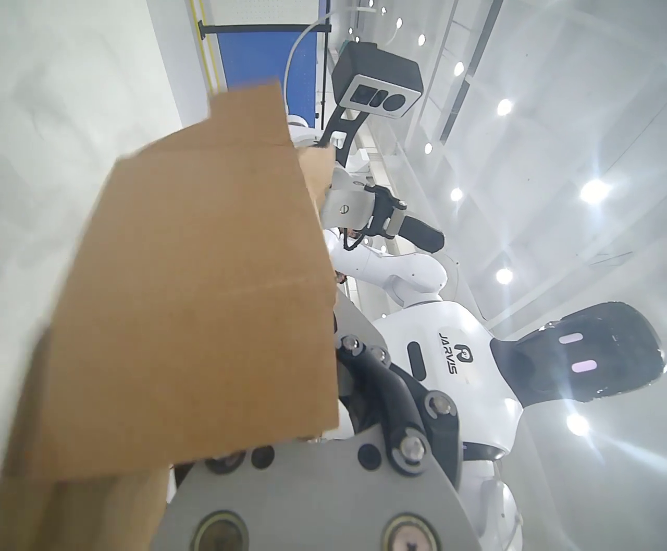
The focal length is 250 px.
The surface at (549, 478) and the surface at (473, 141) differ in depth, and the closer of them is the surface at (549, 478).
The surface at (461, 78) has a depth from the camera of 4.4 m.
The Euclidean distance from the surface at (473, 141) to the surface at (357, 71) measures 5.7 m.
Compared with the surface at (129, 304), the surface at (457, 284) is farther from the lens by 4.9 m.
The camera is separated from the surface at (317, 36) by 2.2 m.
